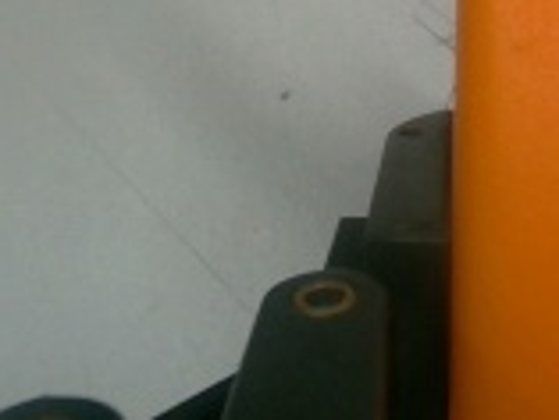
Input: Work out whether point column 446, row 336 or point column 325, row 222 is the more distant one. Reply in plain English.
Output: Point column 325, row 222 is the farther one.
Input: I want to know how far point column 297, row 361 is from the camera. Report lengths in inches. No need to be exact. Reply in plain English.
Output: Point column 297, row 361 sits about 3 in away.
Input: what depth is point column 542, row 80 at
Report lengths in inches. No need to be exact. Reply in plain English.
Output: Depth: 3 in.
Input: Say the depth of point column 407, row 318. Report lengths in inches. No need to be exact. Reply in plain English.
Output: It's roughly 3 in from the lens.
Input: Quick one: point column 293, row 318 nearer the lens than point column 97, row 179?
Output: yes
Input: In the actual world, point column 297, row 361 is how far from point column 97, row 179? Report lengths in inches. No need to be exact. Reply in plain English.
Output: Straight line: 6 in.
